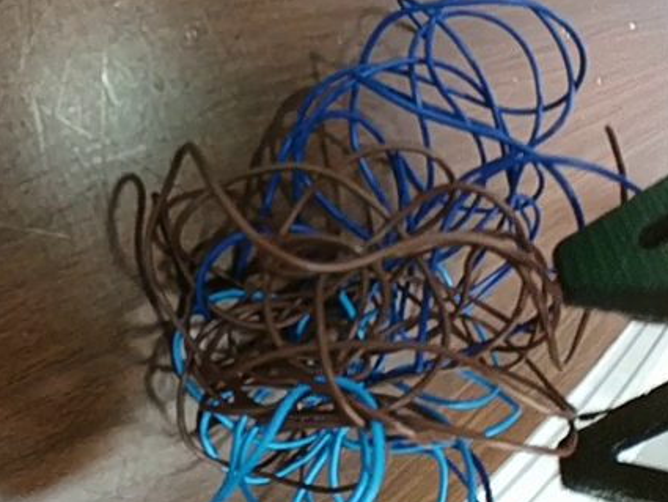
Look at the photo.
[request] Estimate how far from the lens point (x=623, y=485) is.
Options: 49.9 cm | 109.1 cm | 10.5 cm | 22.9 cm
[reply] 10.5 cm
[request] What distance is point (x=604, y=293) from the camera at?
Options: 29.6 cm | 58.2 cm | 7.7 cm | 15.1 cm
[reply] 7.7 cm
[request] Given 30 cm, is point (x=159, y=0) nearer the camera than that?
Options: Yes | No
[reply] Yes
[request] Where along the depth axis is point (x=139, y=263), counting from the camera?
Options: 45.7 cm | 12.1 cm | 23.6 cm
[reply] 12.1 cm
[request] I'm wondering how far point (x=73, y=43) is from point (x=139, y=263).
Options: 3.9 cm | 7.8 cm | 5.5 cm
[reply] 5.5 cm
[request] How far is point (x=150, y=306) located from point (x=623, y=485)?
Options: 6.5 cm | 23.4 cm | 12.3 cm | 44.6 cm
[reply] 12.3 cm
